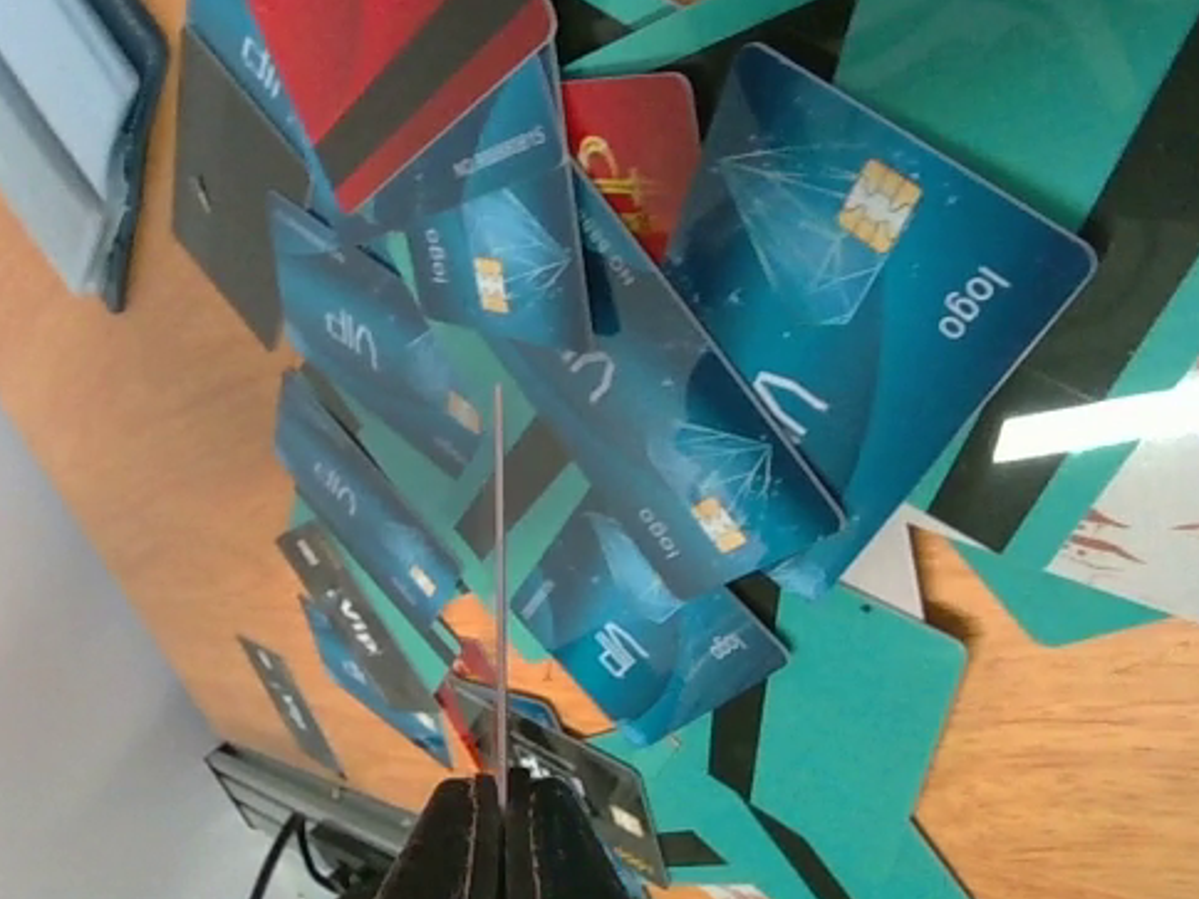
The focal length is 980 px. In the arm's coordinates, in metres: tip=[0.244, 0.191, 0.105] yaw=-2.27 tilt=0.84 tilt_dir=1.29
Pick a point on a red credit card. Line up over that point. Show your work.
Red credit card: pixel (632, 125)
Spot straight below the gripper: (946, 419)
Gap right in the picture ≈ -0.060 m
Gap up in the picture ≈ 0.025 m
Picture right, in the arm's axes = (cos(yaw), sin(yaw)) = (cos(-2.27), sin(-2.27)) = (-0.644, -0.765)
Picture up, in the arm's axes = (-sin(yaw), cos(yaw)) = (0.765, -0.644)
Move = gap right × picture right + gap up × picture up = -0.060 × (-0.644, -0.765) + 0.025 × (0.765, -0.644) = (0.058, 0.030) m
Goal = tip + move = (0.244, 0.191) + (0.058, 0.030) = (0.302, 0.221) m
Distance to move = √(0.058² + 0.030²) = 0.065 m
Already lined up (within 0.02 m)? 0.065 ≥ 0.02, so no
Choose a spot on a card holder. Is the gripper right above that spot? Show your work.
Card holder: pixel (60, 55)
Spot straight below the gripper: (946, 419)
Gap right in the picture ≈ -0.262 m
Gap up in the picture ≈ -0.013 m, after correcting for the viewing angle (in raw pixels, the point is above the landing spot)
Picture right, in the arm's axes = (cos(yaw), sin(yaw)) = (cos(-2.27), sin(-2.27)) = (-0.644, -0.765)
Picture up, in the arm's axes = (-sin(yaw), cos(yaw)) = (0.765, -0.644)
Move = gap right × picture right + gap up × picture up = -0.262 × (-0.644, -0.765) + (-0.013) × (0.765, -0.644) = (0.159, 0.209) m
Goal = tip + move = (0.244, 0.191) + (0.159, 0.209) = (0.403, 0.400) m
Distance to move = √(0.159² + 0.209²) = 0.263 m
Lined up (within 0.02 m)? 0.263 ≥ 0.02, so no
